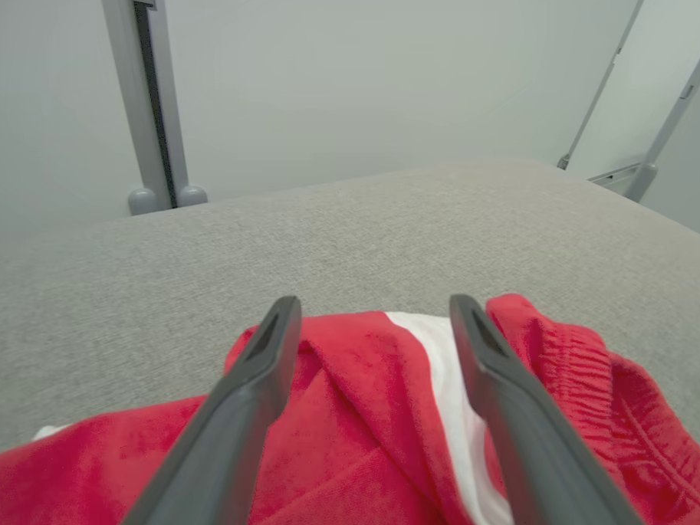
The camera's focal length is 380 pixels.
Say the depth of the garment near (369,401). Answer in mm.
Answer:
121
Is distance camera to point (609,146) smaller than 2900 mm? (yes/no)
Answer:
Yes
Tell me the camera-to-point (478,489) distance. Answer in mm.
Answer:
103
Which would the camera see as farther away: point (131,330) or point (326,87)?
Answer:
point (326,87)
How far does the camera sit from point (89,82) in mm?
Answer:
482
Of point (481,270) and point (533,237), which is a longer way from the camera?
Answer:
point (533,237)
